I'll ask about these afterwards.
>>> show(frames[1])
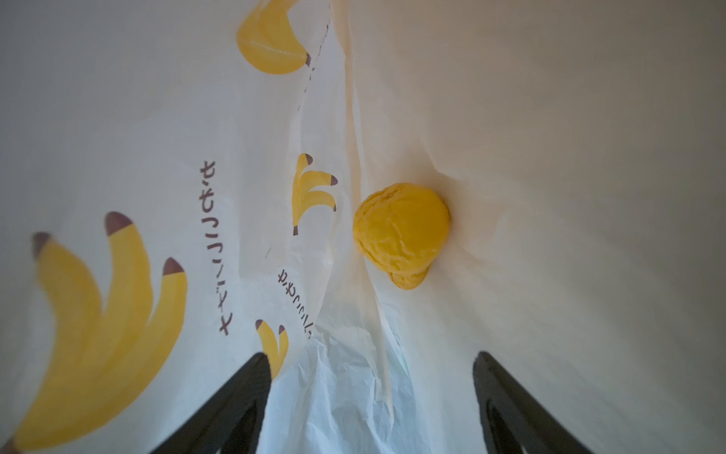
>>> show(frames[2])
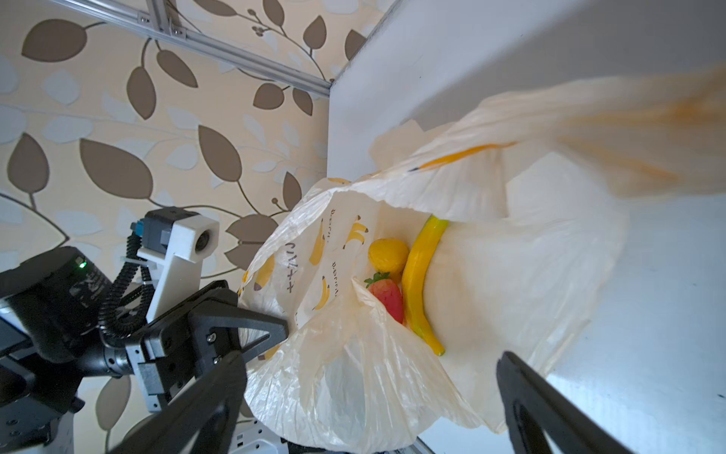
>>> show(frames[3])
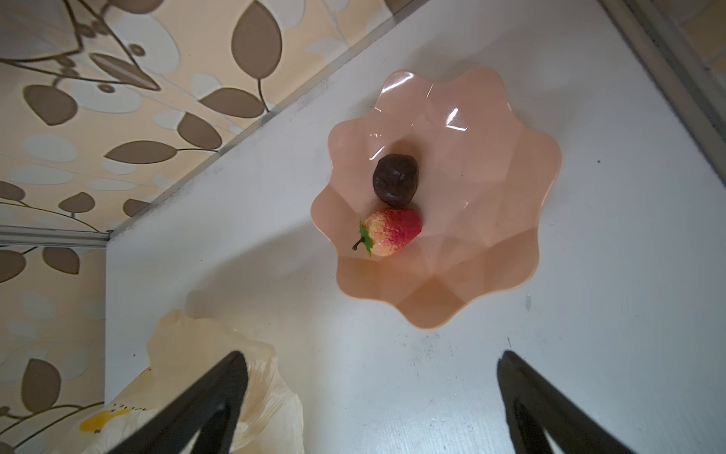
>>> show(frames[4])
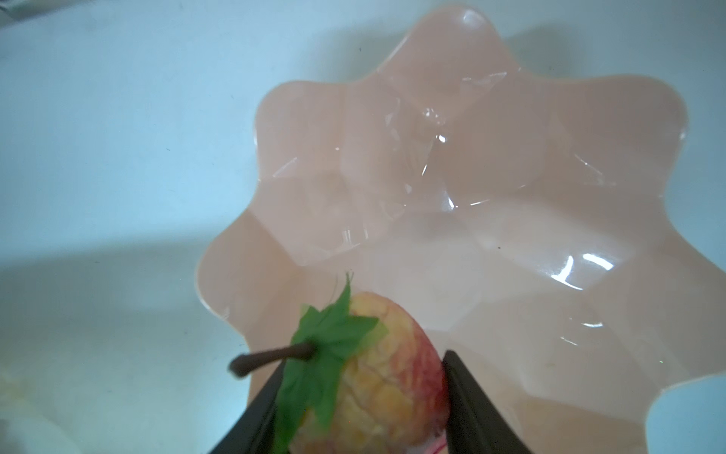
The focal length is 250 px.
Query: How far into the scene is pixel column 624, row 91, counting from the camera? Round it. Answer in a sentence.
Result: Pixel column 624, row 91 is at a depth of 11 centimeters.
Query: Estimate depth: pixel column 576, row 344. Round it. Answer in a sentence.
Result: In this image, the depth of pixel column 576, row 344 is roughly 15 centimeters.
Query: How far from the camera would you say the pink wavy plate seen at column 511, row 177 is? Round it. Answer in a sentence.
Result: Relative to the camera, the pink wavy plate seen at column 511, row 177 sits at a depth of 16 centimeters.
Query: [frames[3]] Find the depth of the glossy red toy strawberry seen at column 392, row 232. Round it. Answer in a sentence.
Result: The glossy red toy strawberry seen at column 392, row 232 sits 28 centimeters from the camera.
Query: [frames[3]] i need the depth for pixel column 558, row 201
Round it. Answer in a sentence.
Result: Pixel column 558, row 201 lies at roughly 26 centimeters from the camera.
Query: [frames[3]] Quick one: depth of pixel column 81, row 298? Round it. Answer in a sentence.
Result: The scene depth at pixel column 81, row 298 is 68 centimeters.
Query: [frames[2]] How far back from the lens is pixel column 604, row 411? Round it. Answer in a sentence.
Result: Seen from the camera, pixel column 604, row 411 lies at a depth of 20 centimeters.
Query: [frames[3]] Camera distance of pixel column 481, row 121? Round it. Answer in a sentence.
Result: Relative to the camera, pixel column 481, row 121 sits at a depth of 26 centimeters.
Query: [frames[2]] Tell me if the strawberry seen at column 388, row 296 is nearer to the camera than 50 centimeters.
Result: yes
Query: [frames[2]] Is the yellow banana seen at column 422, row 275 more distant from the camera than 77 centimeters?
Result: no
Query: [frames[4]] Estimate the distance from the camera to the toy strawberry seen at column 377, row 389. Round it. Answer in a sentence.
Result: The range from the camera to the toy strawberry seen at column 377, row 389 is 6 centimeters.
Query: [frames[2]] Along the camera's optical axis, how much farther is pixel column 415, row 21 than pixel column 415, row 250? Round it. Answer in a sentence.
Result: Compared with pixel column 415, row 250, pixel column 415, row 21 is farther from the lens by 8 centimeters.
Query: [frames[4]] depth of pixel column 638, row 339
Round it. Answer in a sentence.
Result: In camera coordinates, pixel column 638, row 339 has a depth of 13 centimeters.
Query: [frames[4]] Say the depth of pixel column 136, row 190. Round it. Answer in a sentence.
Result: Looking through the camera, pixel column 136, row 190 is about 22 centimeters away.
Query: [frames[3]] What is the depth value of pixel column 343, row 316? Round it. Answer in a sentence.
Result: The camera sees pixel column 343, row 316 at a depth of 35 centimeters.
